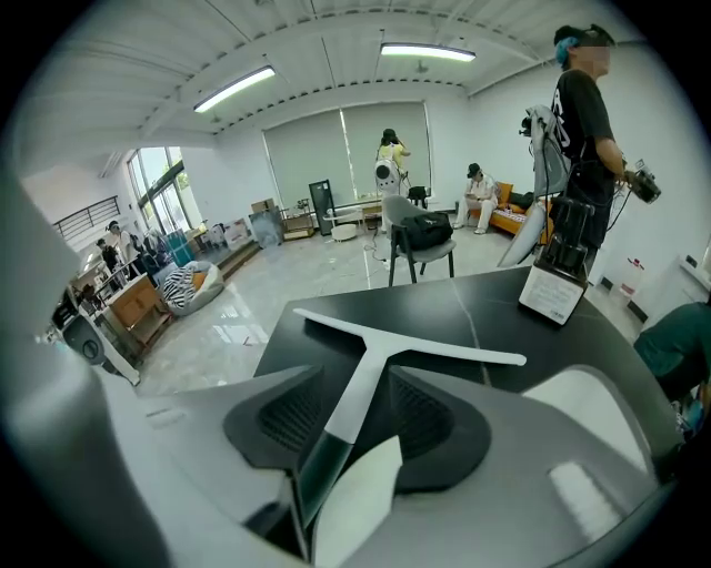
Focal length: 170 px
Operator: Judging by depth only, is point (296, 141) nearer to the viewer than point (218, 365)?
Robot: No.
Operator: Depth of point (360, 183) from the viewer? No need to be exact.
Robot: 3.5 m.
Operator: Does point (488, 182) or point (254, 169) sit farther from the camera?
Robot: Point (254, 169).
Operator: Tell me the distance between point (360, 183) and point (296, 141). No need to be exact.
Robot: 1.8 m.
